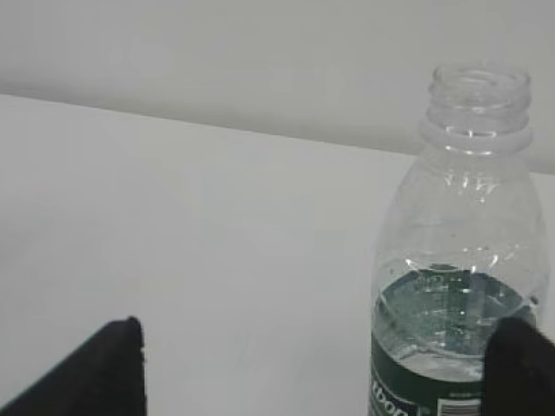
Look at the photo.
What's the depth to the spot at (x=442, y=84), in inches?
It's roughly 7.4 in from the lens.

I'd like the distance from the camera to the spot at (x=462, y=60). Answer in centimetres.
The spot at (x=462, y=60) sits about 47.0 cm away.

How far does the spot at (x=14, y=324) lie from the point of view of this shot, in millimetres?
Somewhere near 368 mm.

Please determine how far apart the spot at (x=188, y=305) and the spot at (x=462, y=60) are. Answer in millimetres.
~262 mm

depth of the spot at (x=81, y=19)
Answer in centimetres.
The camera is 58.0 cm from the spot at (x=81, y=19).

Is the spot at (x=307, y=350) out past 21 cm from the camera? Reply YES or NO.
YES

